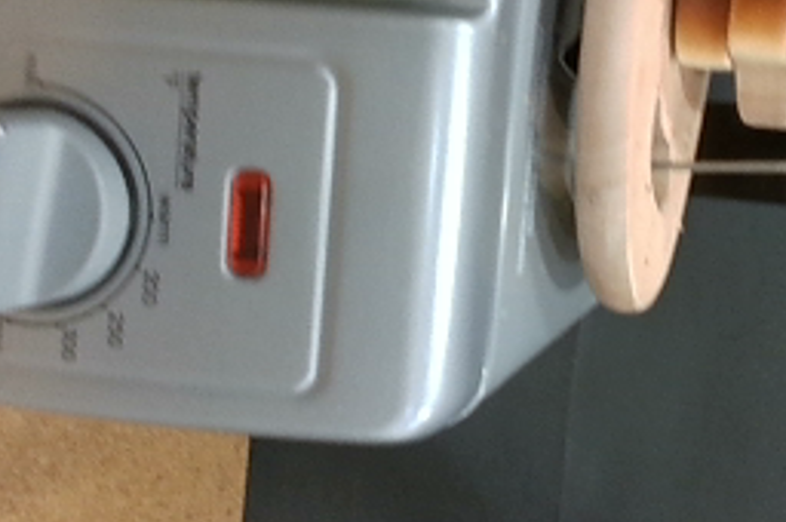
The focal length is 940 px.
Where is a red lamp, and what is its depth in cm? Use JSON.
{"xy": [247, 222], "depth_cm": 16.3}
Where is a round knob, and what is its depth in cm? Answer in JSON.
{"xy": [53, 213], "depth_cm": 15.7}
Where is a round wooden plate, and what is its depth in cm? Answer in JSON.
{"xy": [627, 136], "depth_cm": 17.4}
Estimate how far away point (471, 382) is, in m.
0.175
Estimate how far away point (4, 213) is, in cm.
15.0
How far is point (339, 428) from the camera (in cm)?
16.5
